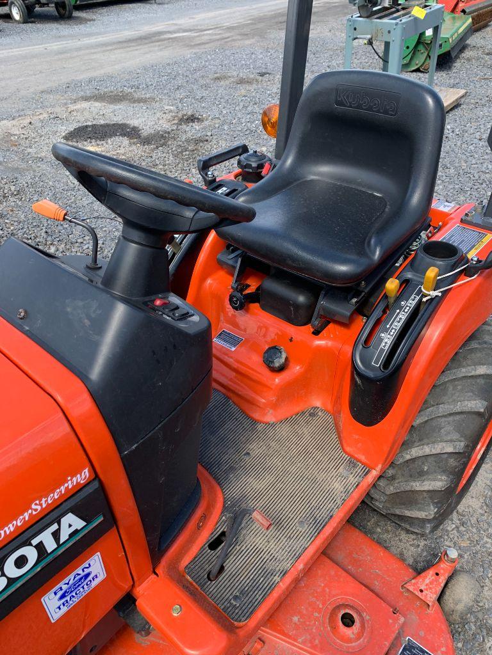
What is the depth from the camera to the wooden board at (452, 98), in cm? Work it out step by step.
Edges: (435, 90), (466, 91)
Real size parallel to the image plane ~ 33.1 cm
Size in pixels = sqrt((466 - 435)**2 + (91 - 90)**2) = 31 px
Focal length ~ 530 px
Distance = focal length * real size / size in pixels = 530 * 33.1 / 31 = 565.9 cm
